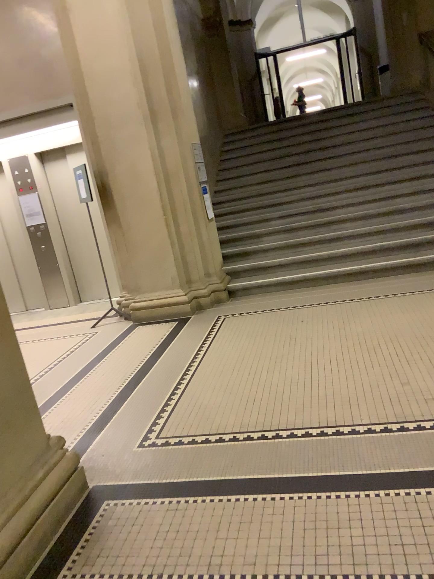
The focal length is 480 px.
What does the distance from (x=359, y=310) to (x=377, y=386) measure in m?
1.59

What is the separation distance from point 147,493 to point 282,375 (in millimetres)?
1335

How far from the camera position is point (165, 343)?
14.8ft

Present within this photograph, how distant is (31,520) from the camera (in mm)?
2023

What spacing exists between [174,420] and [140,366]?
115 cm

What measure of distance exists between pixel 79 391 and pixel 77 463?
4.41 ft

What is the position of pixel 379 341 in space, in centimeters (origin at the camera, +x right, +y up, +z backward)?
(121, -43, -357)

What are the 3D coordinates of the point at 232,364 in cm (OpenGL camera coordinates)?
(13, -62, -371)

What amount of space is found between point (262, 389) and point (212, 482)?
959 mm

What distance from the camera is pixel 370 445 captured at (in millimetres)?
2320

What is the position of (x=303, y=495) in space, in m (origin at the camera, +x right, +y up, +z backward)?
(0.38, -0.92, -2.09)

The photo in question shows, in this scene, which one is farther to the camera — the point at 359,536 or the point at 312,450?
the point at 312,450

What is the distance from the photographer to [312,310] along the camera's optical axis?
466 cm

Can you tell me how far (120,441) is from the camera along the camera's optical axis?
9.31 feet

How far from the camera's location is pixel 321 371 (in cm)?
327

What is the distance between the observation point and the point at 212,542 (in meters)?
1.91

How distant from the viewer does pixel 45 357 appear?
4.75m

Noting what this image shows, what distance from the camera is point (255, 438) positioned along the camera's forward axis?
8.49 ft

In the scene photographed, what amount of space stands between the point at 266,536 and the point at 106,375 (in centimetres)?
237
